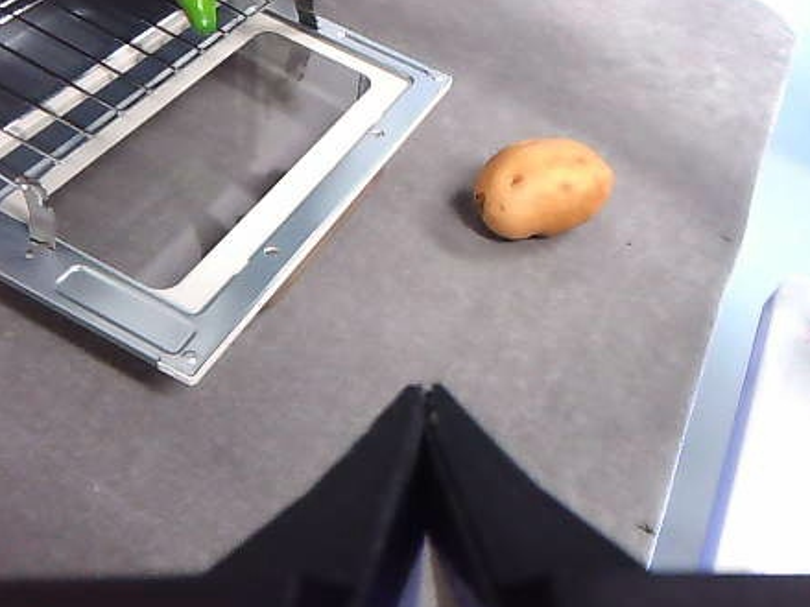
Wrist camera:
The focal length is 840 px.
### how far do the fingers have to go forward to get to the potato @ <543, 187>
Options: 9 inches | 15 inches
15 inches

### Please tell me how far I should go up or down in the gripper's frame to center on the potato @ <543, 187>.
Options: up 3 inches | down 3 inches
down 3 inches

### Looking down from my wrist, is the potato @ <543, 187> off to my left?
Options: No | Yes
No

